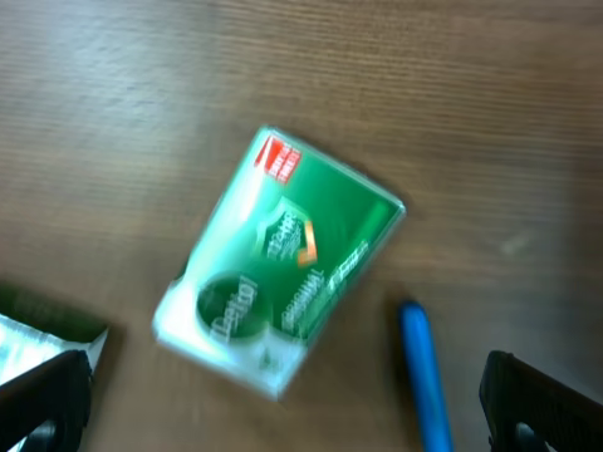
The depth of the green soap carton near column 305, row 219 is fourteen centimetres.
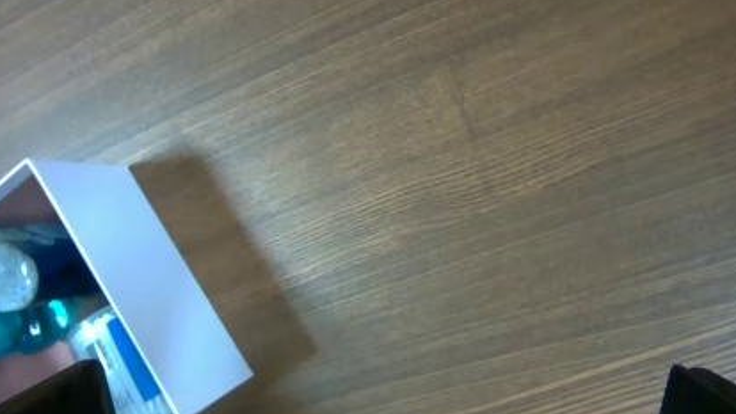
The depth of the bottle near column 6, row 269 is thirty-six centimetres.
